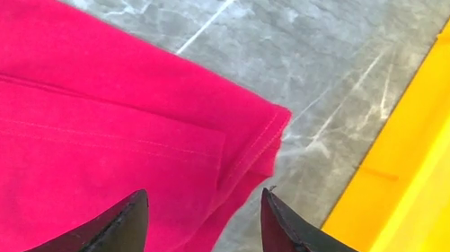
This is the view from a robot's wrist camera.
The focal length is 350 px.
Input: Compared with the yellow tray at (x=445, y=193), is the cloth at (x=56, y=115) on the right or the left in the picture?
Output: Left.
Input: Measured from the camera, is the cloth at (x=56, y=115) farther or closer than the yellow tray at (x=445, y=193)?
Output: Closer.
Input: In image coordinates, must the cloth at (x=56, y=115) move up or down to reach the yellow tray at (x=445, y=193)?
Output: Down.
